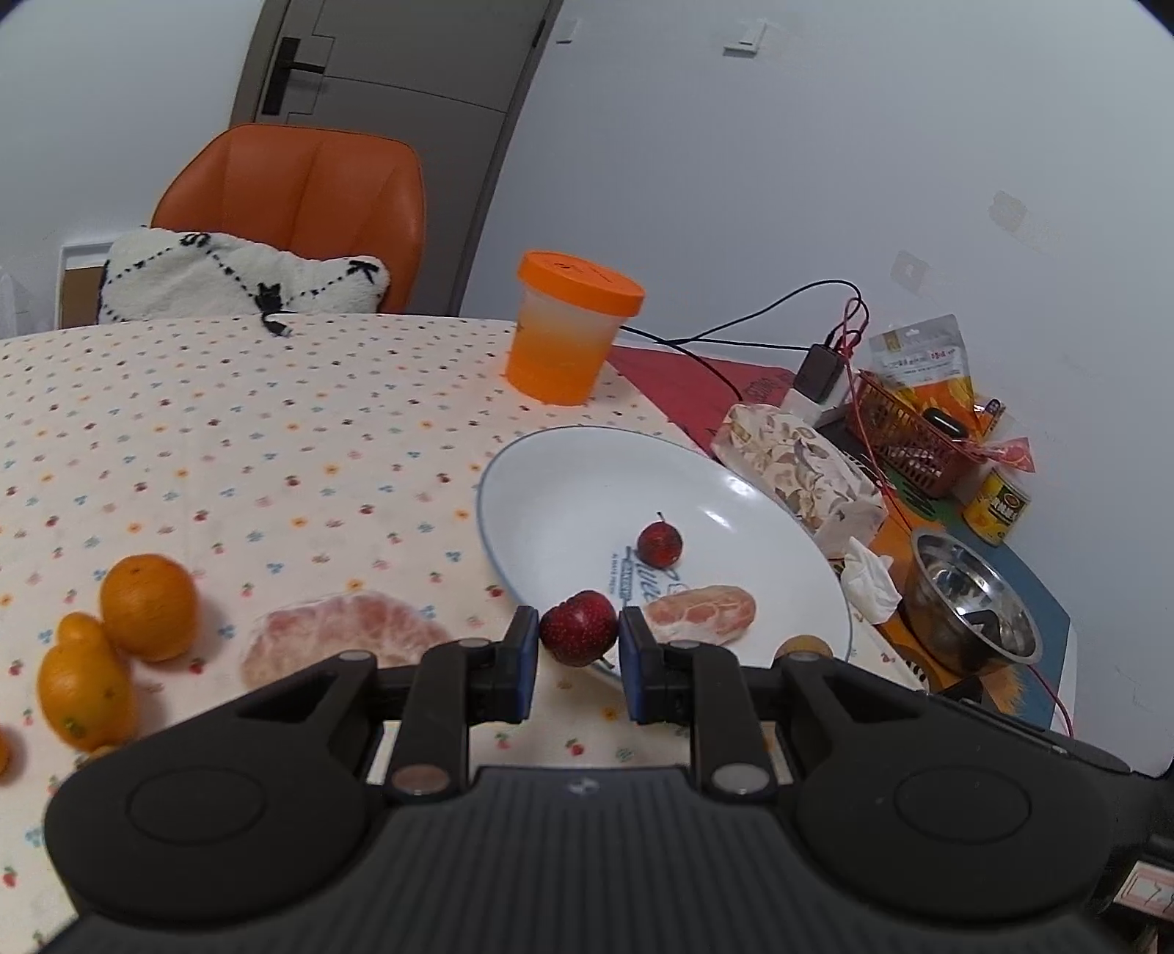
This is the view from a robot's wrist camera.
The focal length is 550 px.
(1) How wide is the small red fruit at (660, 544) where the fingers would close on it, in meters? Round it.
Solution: 0.03 meters
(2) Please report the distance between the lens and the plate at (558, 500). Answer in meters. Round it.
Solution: 0.31 meters
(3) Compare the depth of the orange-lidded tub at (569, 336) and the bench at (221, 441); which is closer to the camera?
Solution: the bench
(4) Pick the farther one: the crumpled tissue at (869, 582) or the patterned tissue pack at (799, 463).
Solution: the patterned tissue pack
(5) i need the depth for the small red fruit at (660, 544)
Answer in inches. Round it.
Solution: 12 inches
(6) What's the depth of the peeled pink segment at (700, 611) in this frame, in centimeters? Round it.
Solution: 25 centimeters
